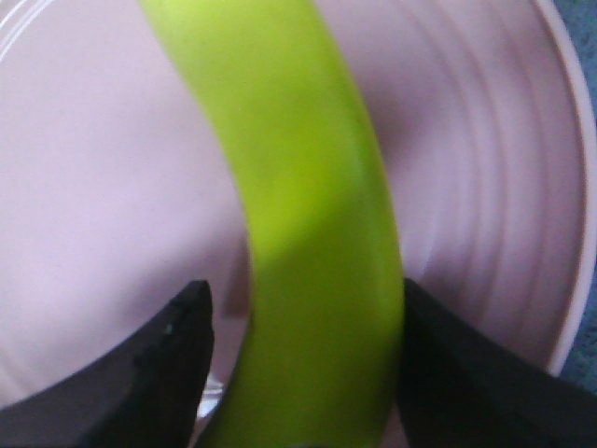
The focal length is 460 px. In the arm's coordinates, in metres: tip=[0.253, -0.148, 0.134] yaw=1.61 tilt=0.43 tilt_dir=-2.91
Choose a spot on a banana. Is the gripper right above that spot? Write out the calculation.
Banana: at (308, 234)
Spot straight below the gripper: (297, 336)
Error right in the picture ≈ 0.003 m
Error up in the picture ≈ 0.026 m
Picture right, in the arm's axes = (cos(yaw), sin(yaw)) = (cos(1.61), sin(1.61)) = (-0.039, 0.999)
Picture up, in the arm's axes = (-sin(yaw), cos(yaw)) = (-0.999, -0.039)
Move = error right × picture right + error up × picture up = 0.003 × (-0.039, 0.999) + 0.026 × (-0.999, -0.039) = (-0.026, 0.002) m
Target = tip + move = (0.253, -0.148) + (-0.026, 0.002) = (0.227, -0.146) m
Distance to move = √((-0.026)² + 0.002²) = 0.026 m
Lined up (within 0.02 m)? 0.026 ≥ 0.02, so no
